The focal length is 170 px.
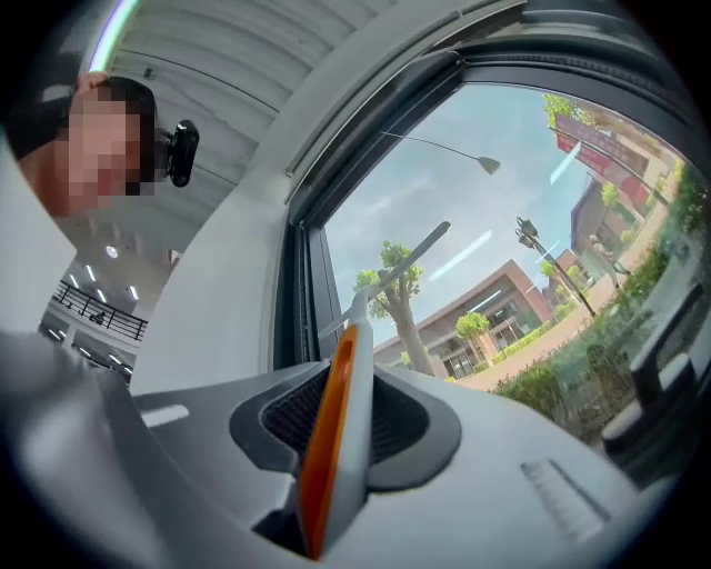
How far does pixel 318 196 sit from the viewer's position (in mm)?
532

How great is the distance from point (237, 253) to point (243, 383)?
443 mm

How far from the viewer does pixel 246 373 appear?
0.842ft

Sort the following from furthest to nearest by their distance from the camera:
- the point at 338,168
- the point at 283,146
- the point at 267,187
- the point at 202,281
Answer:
the point at 283,146 > the point at 267,187 > the point at 338,168 > the point at 202,281

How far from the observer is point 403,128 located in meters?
0.384

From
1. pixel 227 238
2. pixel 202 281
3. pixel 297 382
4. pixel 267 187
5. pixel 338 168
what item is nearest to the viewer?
pixel 297 382

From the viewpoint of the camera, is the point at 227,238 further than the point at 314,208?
No

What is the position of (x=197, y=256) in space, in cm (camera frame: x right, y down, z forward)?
(-36.0, -5.6, 31.0)

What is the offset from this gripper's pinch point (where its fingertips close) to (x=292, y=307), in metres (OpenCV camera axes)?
(-0.134, 0.013, 0.285)

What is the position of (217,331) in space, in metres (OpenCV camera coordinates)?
(-0.256, 0.099, 0.264)

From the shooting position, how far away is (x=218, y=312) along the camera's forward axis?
0.286m

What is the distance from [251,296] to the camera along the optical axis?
364 mm

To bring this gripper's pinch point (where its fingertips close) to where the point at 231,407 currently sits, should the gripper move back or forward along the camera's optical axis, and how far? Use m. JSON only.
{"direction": "back", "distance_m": 0.062}

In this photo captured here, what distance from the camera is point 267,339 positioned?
329 millimetres

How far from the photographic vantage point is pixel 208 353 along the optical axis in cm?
23.0

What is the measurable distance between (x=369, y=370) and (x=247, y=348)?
0.306 meters

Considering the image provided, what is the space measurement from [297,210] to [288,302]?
0.370m

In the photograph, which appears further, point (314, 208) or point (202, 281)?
point (314, 208)

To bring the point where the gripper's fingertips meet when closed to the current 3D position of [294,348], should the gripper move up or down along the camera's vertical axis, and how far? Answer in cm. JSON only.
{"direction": "down", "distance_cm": 8.7}

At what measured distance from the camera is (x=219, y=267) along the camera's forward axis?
342 millimetres

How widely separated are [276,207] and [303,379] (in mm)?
761

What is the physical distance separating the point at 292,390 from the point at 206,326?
31.4cm

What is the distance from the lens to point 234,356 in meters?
0.263

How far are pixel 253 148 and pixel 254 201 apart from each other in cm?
100.3

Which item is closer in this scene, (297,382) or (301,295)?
(297,382)

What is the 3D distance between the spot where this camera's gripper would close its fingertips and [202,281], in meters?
0.368

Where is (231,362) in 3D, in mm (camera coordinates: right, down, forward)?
(-218, 152, 251)
